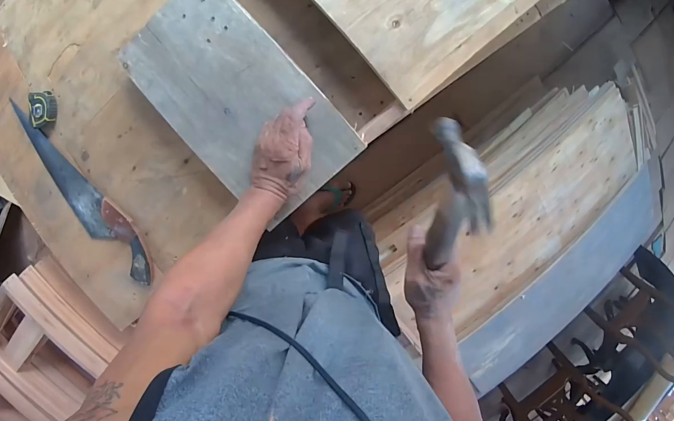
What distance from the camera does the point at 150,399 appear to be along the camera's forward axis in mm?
189

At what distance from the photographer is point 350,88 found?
585 millimetres

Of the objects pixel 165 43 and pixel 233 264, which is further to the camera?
pixel 165 43

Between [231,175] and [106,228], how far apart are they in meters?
0.298

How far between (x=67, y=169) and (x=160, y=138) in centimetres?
22.2

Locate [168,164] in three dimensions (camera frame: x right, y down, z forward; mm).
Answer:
(-300, -80, 572)

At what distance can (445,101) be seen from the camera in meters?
1.318

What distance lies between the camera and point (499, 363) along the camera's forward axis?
1.236 metres

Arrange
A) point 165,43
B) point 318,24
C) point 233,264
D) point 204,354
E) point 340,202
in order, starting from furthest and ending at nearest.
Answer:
point 340,202 → point 318,24 → point 165,43 → point 233,264 → point 204,354

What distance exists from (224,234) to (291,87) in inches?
9.66

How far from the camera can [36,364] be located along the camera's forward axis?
25.89 inches

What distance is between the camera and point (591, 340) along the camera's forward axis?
1882 mm

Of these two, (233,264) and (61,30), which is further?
(61,30)

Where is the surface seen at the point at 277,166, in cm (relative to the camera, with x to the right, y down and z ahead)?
(-8.1, -6.0, 47.3)

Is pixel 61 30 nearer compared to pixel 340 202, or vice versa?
pixel 61 30

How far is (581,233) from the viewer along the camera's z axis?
3.749 feet

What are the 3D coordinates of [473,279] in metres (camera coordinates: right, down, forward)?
(0.455, 0.230, 1.096)

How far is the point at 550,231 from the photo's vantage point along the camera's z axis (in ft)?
3.614

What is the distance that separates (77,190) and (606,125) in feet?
5.297

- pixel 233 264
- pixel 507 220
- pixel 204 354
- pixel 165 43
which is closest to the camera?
pixel 204 354

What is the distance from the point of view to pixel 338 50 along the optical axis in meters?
0.567

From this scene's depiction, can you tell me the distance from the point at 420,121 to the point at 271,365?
1262 millimetres

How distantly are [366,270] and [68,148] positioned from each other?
62.9cm
